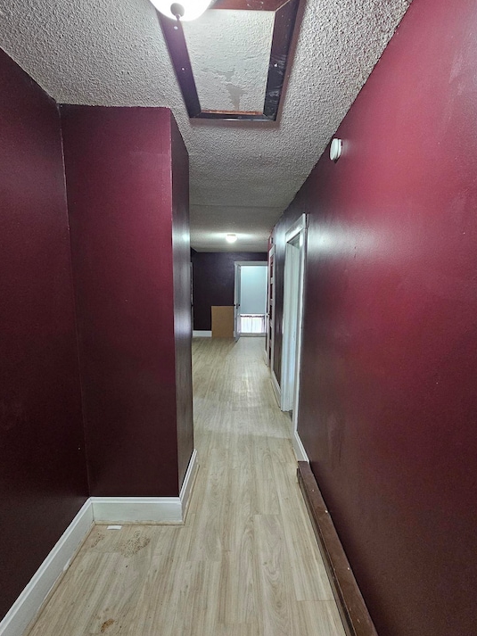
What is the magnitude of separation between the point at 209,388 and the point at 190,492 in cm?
231

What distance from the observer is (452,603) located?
0.64 meters

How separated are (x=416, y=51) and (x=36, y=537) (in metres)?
2.28

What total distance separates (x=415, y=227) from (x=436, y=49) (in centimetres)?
45

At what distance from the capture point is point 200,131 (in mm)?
1751

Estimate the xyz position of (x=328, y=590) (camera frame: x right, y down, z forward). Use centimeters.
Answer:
(43, 129, 130)

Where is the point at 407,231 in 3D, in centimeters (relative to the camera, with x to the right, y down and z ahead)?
(53, -27, 92)

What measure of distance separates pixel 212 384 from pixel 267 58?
3887mm

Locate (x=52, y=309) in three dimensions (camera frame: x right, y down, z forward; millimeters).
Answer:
(-892, -31, 1444)

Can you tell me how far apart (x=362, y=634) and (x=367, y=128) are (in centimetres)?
195

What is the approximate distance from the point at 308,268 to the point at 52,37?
1.77m

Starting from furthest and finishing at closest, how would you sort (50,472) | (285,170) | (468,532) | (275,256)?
1. (275,256)
2. (285,170)
3. (50,472)
4. (468,532)

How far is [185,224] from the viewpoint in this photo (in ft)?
6.79

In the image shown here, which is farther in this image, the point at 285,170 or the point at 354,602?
the point at 285,170

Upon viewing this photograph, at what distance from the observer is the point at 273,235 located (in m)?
4.79

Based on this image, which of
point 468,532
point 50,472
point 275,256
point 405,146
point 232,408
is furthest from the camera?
point 275,256

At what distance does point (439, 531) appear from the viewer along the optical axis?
700mm

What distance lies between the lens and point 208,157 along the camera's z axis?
2097 mm

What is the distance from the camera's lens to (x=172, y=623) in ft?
3.84

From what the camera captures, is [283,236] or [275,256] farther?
[275,256]

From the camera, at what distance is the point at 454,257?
2.32 ft

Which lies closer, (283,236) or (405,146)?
(405,146)

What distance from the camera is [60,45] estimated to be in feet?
3.79
